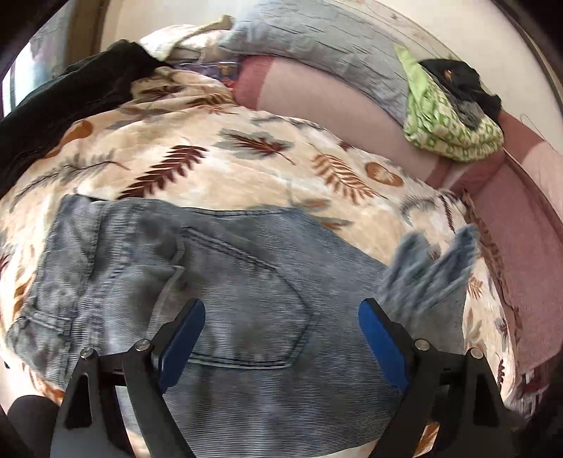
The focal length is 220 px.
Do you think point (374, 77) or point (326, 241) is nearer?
point (326, 241)

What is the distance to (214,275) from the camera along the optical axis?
172mm

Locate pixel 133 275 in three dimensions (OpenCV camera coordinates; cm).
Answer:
(-10.2, 2.3, 12.3)

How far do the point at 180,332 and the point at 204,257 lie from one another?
0.099 metres

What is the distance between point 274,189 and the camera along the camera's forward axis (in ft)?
0.987

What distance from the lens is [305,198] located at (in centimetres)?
31.2

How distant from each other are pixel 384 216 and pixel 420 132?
388 millimetres

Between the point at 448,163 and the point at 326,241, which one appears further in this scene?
the point at 448,163

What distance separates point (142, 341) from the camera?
72mm

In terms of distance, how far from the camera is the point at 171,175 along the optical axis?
0.833ft

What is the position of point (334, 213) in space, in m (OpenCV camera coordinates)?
(0.081, -0.044, 0.316)

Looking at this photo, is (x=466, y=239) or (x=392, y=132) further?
(x=392, y=132)

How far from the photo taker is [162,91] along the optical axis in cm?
39.9

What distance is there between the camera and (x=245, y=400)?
0.114m

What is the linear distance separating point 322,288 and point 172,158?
272 millimetres

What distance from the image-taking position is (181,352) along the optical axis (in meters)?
0.078

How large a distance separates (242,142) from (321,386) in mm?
383

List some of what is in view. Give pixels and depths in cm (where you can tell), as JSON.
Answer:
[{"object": "green patterned folded blanket", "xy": [454, 123]}, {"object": "pink bolster", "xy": [334, 102], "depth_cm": 51.4}, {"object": "grey quilt", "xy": [317, 46]}, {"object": "leaf-print blanket", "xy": [211, 169], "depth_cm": 28.5}]
